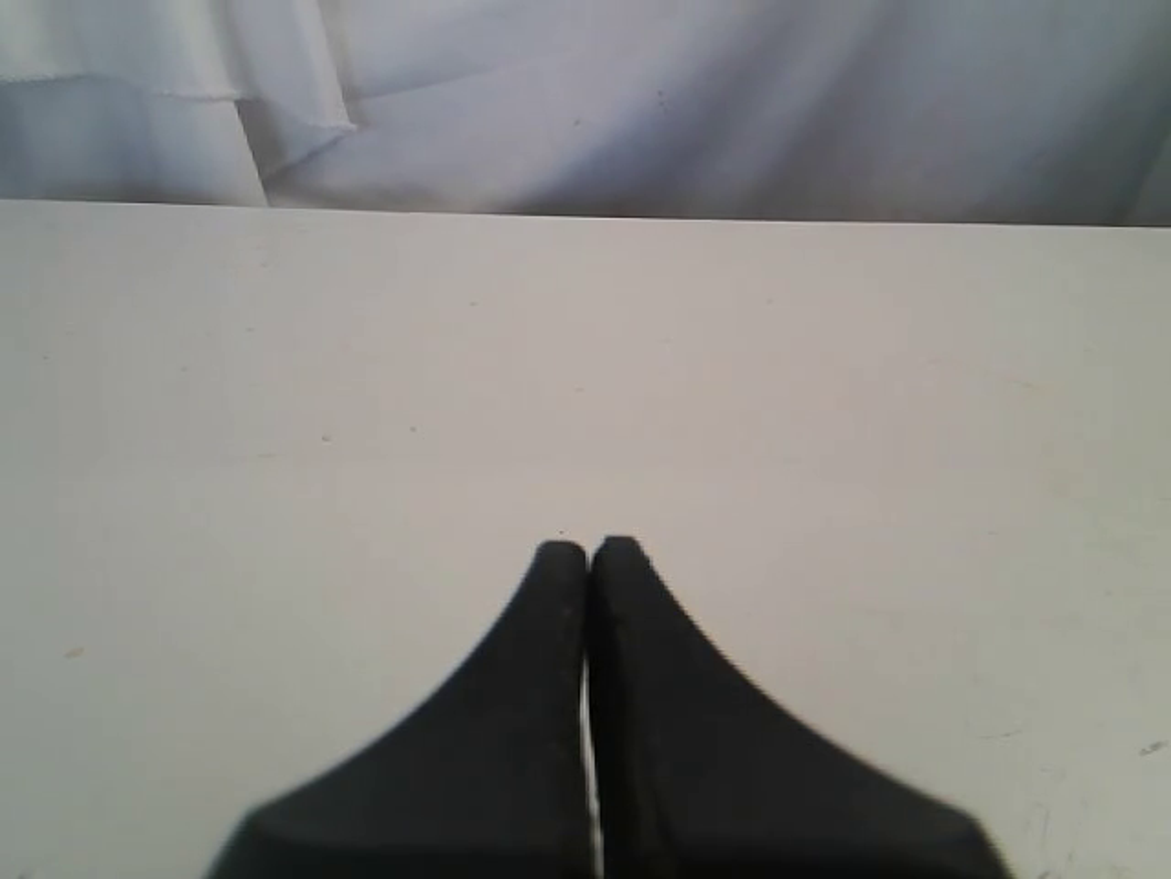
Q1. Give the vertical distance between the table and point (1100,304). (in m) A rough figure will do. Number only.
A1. 0.00

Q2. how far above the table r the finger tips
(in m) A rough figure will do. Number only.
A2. 0.17

